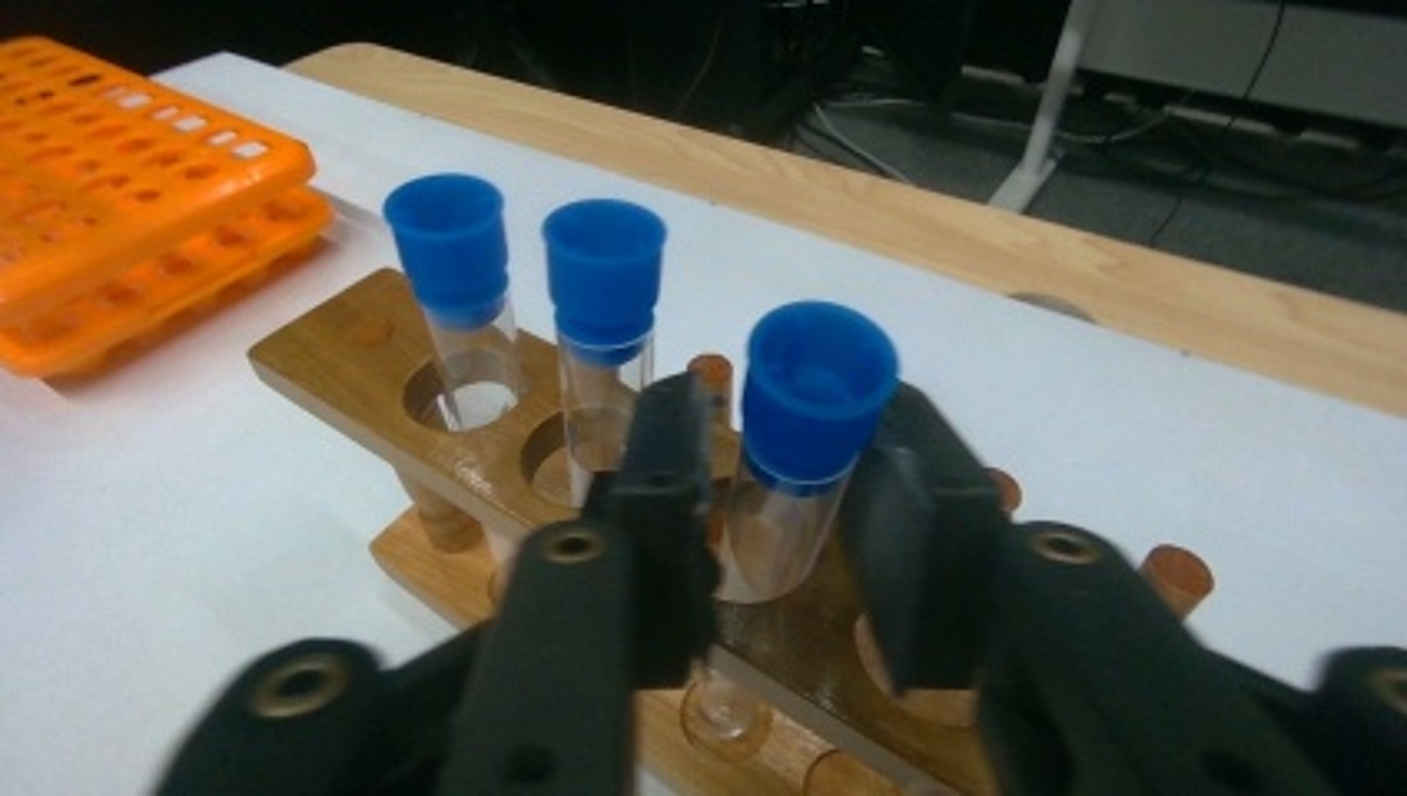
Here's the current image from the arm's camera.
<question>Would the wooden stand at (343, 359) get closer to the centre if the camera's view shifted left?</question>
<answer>yes</answer>
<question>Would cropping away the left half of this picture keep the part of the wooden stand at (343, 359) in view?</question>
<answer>no</answer>
